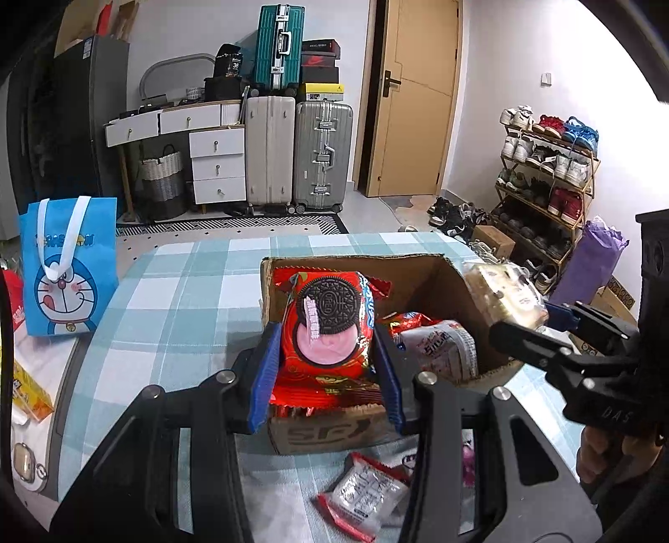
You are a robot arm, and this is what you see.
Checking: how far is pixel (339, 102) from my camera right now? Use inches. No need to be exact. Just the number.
61
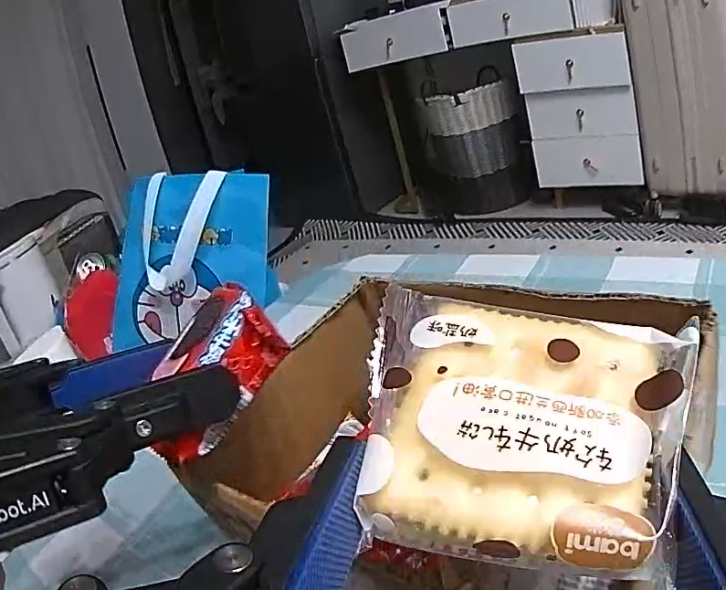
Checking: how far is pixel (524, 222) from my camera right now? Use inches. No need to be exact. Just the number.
70
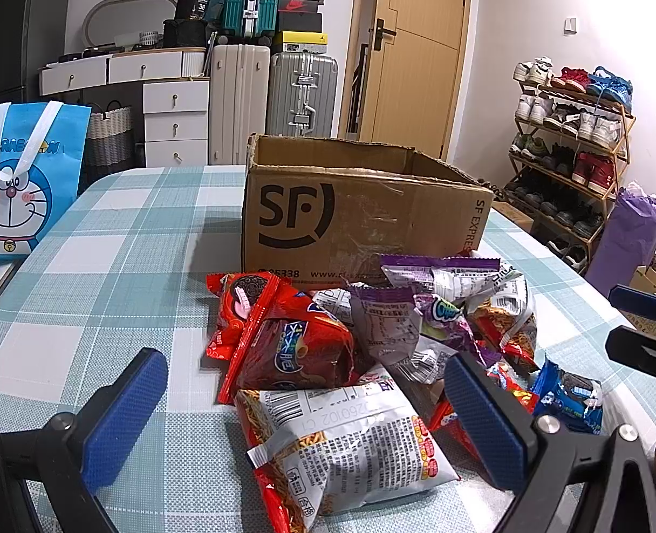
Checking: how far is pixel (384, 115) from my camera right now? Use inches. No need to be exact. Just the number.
87
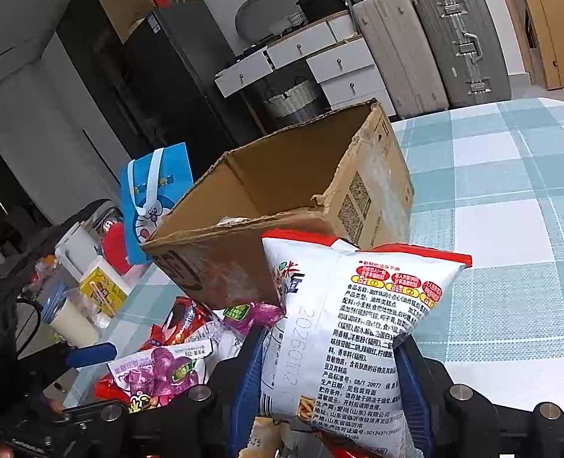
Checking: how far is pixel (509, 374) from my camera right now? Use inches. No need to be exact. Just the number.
5
